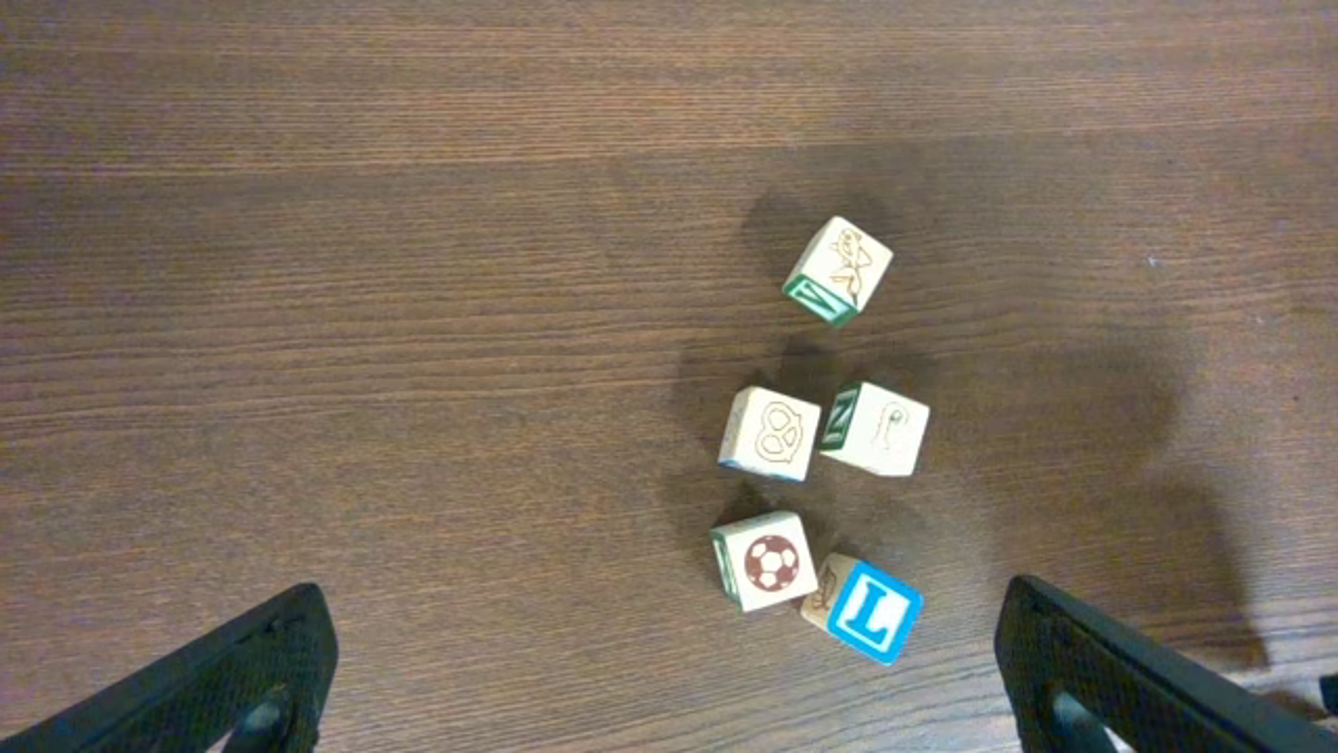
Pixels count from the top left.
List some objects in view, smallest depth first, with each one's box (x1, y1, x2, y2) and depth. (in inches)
- white wooden block: [711, 512, 817, 611]; 10.1 in
- white wooden block: [801, 554, 924, 665]; 10.2 in
- white wooden block: [719, 387, 822, 481]; 10.4 in
- white wooden block: [820, 383, 930, 477]; 10.7 in
- white wooden block: [784, 215, 893, 326]; 11.0 in

